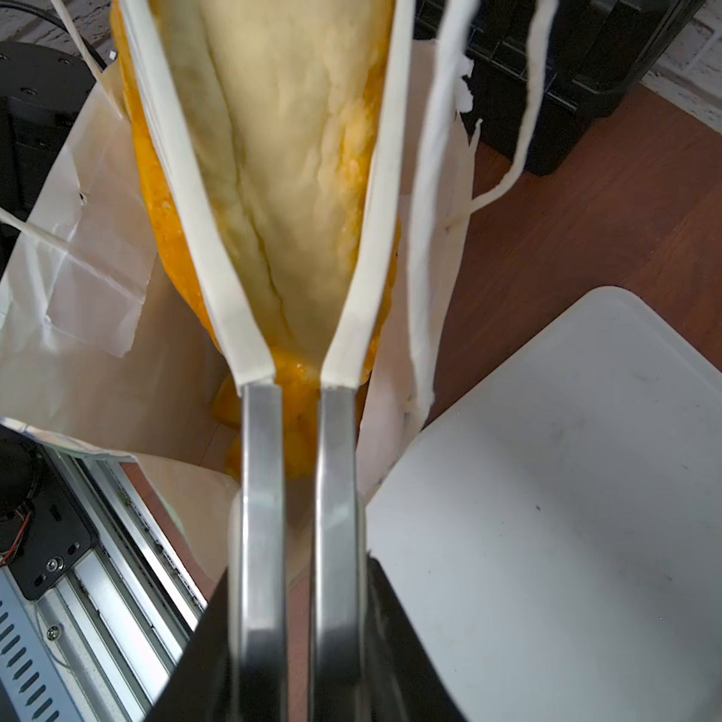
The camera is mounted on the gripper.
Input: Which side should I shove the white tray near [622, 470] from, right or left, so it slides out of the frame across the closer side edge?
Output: left
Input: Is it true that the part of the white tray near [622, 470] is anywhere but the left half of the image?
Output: yes
